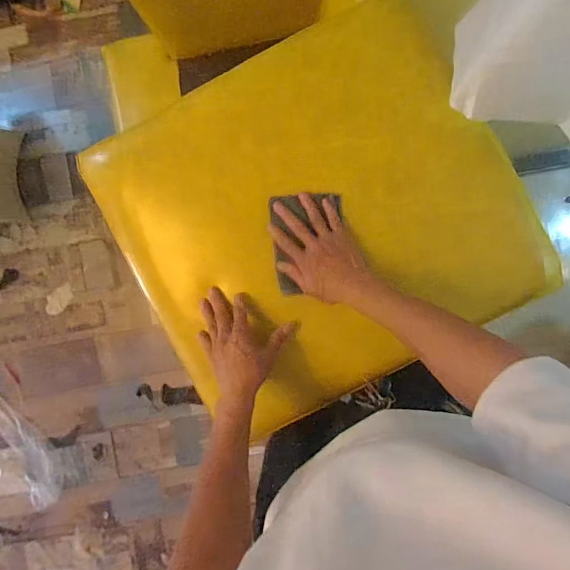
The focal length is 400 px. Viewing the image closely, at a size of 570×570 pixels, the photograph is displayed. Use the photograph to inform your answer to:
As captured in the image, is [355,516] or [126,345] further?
[126,345]

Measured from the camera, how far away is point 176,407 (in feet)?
5.258

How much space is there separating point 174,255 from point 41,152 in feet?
4.138

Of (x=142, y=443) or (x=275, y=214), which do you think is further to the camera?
(x=142, y=443)

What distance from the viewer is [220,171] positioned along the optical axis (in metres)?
0.658

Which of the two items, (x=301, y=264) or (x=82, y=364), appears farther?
(x=82, y=364)

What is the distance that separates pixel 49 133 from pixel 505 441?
1.799 m

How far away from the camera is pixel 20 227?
5.226 feet

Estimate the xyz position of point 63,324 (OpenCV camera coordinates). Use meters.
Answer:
(-0.830, 0.132, 1.594)

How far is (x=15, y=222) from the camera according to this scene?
159.2 cm

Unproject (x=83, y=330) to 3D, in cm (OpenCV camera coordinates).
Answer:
(-75.5, 15.5, 159.6)

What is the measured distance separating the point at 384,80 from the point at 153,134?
1.278 feet

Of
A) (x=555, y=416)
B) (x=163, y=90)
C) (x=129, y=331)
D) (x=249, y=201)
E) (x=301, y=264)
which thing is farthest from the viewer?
(x=129, y=331)

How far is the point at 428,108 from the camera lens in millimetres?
590

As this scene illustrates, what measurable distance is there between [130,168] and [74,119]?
3.858 ft

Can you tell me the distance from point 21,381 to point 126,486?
555 millimetres

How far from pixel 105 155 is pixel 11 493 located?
1.577m

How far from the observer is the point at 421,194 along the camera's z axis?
0.621m

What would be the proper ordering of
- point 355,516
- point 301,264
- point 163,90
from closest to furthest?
1. point 355,516
2. point 301,264
3. point 163,90

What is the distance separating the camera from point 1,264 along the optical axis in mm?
1641

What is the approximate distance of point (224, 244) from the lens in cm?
69.0

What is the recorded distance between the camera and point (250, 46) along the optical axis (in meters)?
1.104

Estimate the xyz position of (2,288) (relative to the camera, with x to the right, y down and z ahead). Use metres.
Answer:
(-1.086, -0.003, 1.639)
